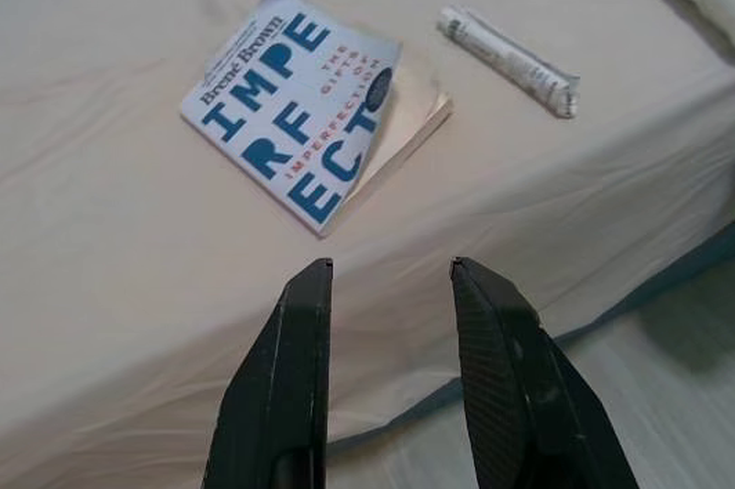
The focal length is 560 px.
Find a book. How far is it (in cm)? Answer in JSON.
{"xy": [301, 98], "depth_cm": 44.0}
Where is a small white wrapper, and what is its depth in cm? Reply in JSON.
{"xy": [547, 84], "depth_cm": 42.1}
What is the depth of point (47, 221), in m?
0.460
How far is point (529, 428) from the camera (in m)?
0.069
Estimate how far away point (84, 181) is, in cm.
47.5
